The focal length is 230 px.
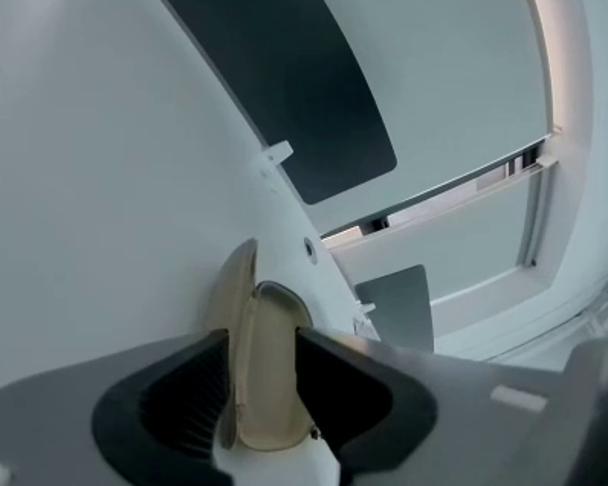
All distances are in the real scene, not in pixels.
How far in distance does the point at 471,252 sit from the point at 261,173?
1.044 metres

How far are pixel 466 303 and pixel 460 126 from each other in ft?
3.495

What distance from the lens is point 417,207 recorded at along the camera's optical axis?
92.2cm

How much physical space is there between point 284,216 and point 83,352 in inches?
15.44

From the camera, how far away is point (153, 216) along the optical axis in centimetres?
16.9

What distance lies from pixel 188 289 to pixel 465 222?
106.1 centimetres

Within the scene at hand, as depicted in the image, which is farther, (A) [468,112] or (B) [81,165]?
(A) [468,112]

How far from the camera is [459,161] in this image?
0.687 m

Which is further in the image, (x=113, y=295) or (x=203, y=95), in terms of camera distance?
(x=203, y=95)

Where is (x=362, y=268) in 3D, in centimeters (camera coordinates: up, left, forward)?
(-10.4, -24.1, 95.0)

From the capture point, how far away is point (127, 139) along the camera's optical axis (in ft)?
0.515

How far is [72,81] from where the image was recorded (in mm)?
106

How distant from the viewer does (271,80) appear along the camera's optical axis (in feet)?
1.241

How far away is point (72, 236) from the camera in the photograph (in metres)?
0.102

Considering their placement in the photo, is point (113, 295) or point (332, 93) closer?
point (113, 295)

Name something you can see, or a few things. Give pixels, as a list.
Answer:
- case (258, 359)

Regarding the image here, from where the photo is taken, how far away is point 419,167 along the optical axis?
2.284 feet

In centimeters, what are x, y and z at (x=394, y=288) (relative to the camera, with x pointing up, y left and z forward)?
(-15.6, -31.4, 78.9)
